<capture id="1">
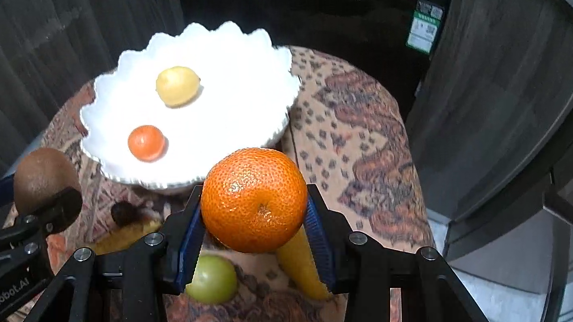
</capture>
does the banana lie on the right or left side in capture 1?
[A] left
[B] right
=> [A]
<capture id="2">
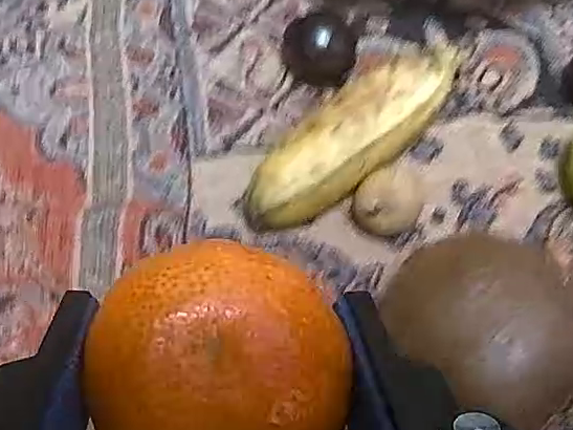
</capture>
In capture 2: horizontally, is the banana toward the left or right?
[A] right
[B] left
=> [A]
